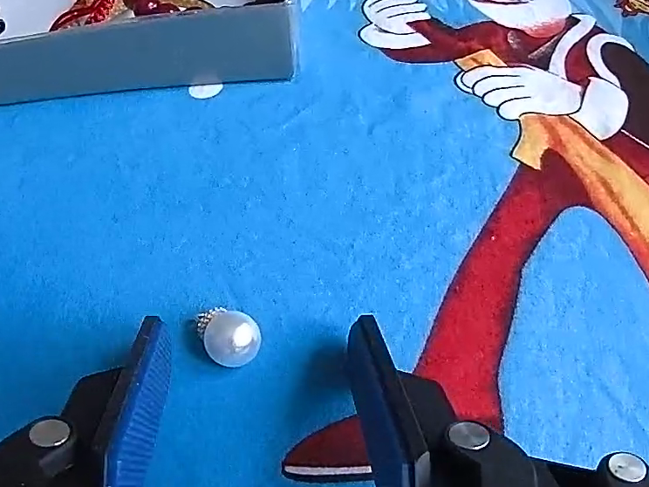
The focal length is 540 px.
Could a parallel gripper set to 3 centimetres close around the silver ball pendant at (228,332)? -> Yes
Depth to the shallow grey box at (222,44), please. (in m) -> 0.184
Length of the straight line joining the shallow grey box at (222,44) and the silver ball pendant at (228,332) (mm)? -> 105
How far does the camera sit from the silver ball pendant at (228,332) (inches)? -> 4.9
